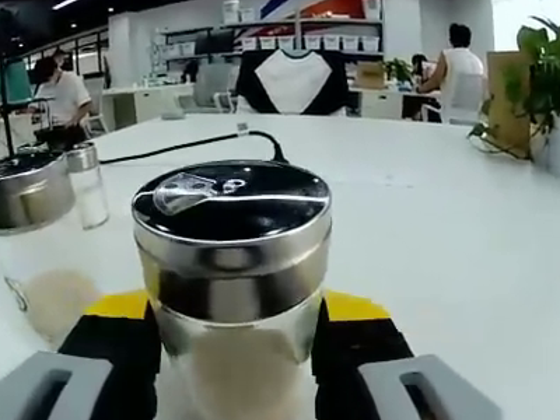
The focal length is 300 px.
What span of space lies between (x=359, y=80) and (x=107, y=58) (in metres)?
4.973

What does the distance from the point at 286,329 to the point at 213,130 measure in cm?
71.4

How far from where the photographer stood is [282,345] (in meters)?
0.079

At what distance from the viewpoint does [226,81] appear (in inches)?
123.86

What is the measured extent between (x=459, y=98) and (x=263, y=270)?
2.353 meters

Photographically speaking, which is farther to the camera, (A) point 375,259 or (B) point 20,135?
(B) point 20,135

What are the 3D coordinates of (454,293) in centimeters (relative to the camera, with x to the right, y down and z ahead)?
(13.8, 7.0, 19.9)

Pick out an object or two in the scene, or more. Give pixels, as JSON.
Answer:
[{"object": "white table", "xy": [492, 273]}, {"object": "short glass seasoning bottle", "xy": [233, 315]}]

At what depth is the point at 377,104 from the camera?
245.6cm

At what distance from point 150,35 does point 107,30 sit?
0.971 meters

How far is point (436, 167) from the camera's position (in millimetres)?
466

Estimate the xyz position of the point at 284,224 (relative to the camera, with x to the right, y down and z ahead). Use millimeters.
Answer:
(1, 3, 65)

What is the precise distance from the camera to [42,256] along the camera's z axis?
9.6 centimetres

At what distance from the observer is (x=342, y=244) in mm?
270

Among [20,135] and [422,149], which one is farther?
[20,135]

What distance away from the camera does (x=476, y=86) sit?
171.0 cm

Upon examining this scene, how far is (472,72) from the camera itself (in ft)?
5.573

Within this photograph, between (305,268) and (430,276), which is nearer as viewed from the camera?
(305,268)
